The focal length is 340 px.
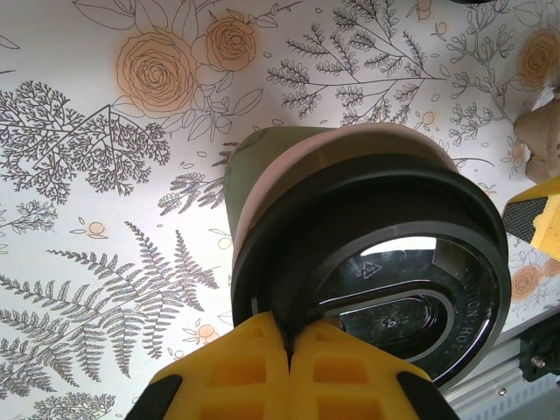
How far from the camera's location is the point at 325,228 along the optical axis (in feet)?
0.274

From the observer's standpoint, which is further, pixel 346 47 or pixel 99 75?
pixel 346 47

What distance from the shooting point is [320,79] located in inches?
7.90

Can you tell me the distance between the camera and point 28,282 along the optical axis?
0.620ft

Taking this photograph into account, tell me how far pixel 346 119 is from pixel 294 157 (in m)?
0.131

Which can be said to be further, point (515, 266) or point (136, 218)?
point (515, 266)

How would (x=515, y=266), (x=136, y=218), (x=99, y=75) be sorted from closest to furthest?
(x=99, y=75) → (x=136, y=218) → (x=515, y=266)

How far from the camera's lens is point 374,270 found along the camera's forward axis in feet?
0.289

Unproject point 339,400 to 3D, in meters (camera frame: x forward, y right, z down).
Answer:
(0.058, 0.010, 0.033)

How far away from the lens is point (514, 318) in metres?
0.340

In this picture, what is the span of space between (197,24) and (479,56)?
0.607 feet

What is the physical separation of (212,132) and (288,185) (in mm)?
112

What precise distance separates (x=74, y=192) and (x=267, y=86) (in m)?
0.120

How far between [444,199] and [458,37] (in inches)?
7.16

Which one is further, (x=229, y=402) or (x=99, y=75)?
(x=99, y=75)

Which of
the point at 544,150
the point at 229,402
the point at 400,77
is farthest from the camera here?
the point at 544,150

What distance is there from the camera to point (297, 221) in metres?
0.088

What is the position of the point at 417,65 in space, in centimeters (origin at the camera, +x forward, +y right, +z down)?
(21.7, 8.6, -9.3)

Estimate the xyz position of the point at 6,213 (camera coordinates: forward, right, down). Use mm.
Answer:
(175, -143, 2)

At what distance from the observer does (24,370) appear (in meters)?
0.206

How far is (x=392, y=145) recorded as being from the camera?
0.337 feet

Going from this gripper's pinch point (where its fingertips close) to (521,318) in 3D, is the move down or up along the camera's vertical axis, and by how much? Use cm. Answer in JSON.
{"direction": "down", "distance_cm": 7.6}

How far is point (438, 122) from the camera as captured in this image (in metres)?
0.236

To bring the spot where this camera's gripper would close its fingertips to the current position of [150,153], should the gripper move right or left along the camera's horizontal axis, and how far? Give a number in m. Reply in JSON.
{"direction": "left", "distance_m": 0.075}

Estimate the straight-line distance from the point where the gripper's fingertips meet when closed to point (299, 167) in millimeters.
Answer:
46

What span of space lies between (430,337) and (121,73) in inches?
7.05

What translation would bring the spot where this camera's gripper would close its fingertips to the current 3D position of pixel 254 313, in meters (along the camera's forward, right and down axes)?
(0.006, -0.010, -0.004)
